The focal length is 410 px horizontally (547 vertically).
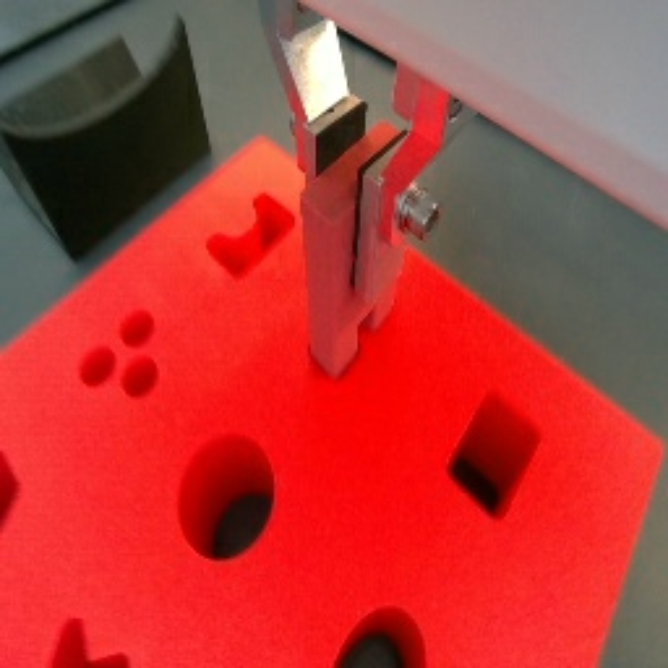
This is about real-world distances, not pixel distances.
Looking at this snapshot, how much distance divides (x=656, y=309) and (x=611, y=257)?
0.116 ft

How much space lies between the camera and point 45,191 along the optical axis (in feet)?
0.795

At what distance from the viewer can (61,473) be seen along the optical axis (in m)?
0.154

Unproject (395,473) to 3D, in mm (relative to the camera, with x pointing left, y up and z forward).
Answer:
(-26, -38, 152)

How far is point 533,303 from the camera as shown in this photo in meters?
0.249

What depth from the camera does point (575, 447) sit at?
155 millimetres

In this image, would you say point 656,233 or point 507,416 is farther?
point 656,233

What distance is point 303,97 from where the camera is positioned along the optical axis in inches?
4.47

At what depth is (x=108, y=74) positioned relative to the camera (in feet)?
1.063

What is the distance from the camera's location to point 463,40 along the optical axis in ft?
0.205

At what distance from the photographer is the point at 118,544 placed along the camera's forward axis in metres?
0.143

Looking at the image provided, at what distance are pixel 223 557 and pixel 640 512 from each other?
6.55 inches

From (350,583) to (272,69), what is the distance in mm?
348

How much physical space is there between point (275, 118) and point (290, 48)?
0.817 feet

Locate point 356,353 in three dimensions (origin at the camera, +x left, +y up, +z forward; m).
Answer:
(-0.013, -0.005, 0.175)

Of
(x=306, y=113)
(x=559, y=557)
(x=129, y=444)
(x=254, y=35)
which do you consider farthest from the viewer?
(x=254, y=35)

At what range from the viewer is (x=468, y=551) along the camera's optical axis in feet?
0.458

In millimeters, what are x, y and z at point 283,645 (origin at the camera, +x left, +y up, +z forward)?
(14, -73, 128)

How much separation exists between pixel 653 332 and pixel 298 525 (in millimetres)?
228

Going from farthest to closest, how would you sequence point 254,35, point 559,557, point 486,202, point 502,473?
1. point 254,35
2. point 486,202
3. point 502,473
4. point 559,557

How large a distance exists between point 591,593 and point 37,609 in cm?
18.3

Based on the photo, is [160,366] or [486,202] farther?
[486,202]
